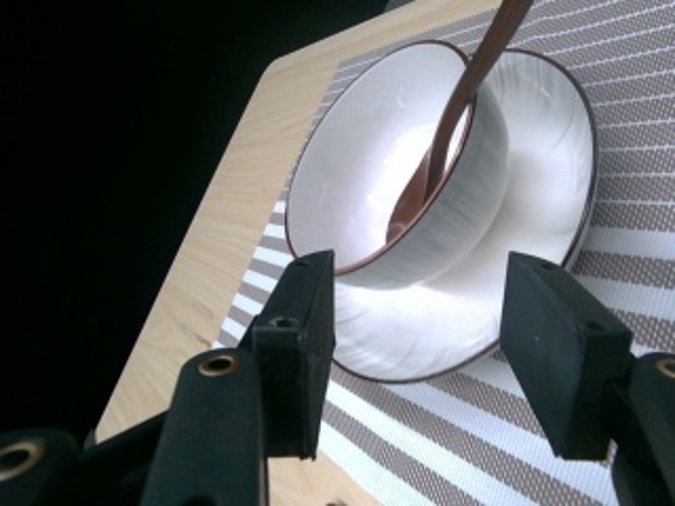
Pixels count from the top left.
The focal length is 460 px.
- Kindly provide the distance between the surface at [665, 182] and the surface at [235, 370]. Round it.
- The surface at [665, 182] and the surface at [235, 370] sit about 7 inches from each other.
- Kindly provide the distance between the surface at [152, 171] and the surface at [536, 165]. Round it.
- The surface at [152, 171] and the surface at [536, 165] sit about 41 inches from each other.
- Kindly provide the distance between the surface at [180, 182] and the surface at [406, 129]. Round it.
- The surface at [180, 182] and the surface at [406, 129] sit about 39 inches from each other.
